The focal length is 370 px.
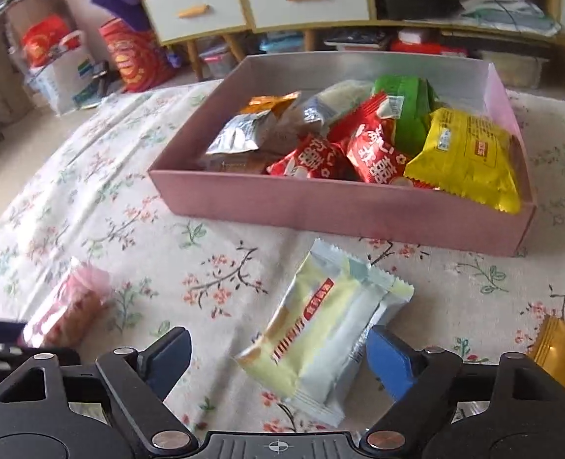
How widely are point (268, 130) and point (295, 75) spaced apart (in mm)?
132

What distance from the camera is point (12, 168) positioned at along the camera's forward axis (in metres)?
1.356

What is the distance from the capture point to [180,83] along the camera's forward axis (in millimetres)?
1339

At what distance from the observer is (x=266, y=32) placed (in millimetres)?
1047

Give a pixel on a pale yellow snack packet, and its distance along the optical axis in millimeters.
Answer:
[323, 337], 169 millimeters

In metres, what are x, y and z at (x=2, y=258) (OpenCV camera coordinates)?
(-0.295, 0.027, 0.304)

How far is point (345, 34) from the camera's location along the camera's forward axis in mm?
978

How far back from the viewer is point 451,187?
17.5 centimetres

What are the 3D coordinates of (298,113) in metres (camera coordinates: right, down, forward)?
(0.012, -0.085, 0.263)

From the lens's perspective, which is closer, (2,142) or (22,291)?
(22,291)

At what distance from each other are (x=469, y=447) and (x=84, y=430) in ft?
0.224

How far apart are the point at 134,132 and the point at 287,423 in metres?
0.368

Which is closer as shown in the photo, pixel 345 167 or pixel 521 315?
pixel 521 315

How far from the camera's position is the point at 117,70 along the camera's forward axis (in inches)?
58.21

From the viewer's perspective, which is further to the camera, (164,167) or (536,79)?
(536,79)

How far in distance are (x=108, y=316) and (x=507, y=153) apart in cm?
26.8

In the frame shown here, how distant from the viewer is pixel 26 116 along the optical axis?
1847mm

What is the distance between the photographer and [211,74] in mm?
1283

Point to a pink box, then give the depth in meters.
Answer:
(328, 212), 0.218 meters
